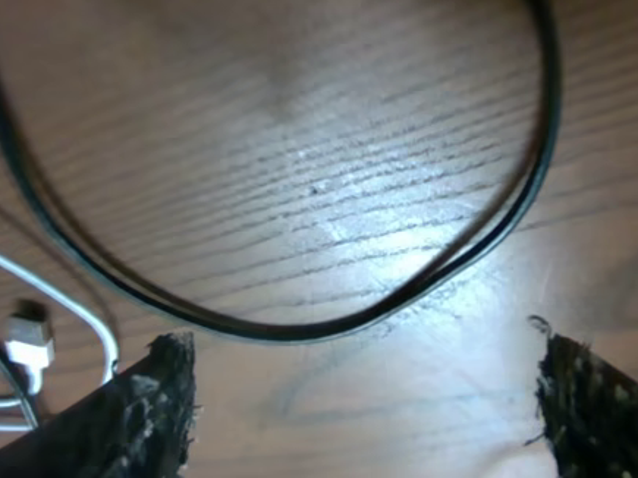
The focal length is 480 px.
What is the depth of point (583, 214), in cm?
15.4
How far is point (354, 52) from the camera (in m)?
0.131
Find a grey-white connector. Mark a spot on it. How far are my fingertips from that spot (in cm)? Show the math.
Where the fingertips would meet: pixel (355, 386), depth ~ 9.5 cm
Grey-white connector: pixel (30, 345), depth ~ 18.6 cm
Ahead = object depth - fingertip depth = 18.6 - 9.5 = 9.1 cm
Right of the fingertips ~ -12.8 cm
Down from the fingertips ~ 1.8 cm
Distance = sqrt(ahead**2 + right**2 + down**2) = sqrt(9.1**2 + (-12.8)**2 + 1.8**2) = 15.8 cm
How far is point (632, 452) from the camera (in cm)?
5.8
